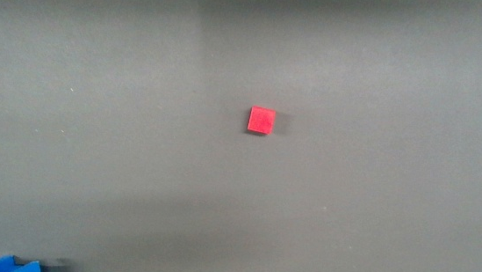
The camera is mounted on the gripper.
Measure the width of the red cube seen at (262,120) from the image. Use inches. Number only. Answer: 1.7
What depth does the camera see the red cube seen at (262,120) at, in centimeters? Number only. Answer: 53.3
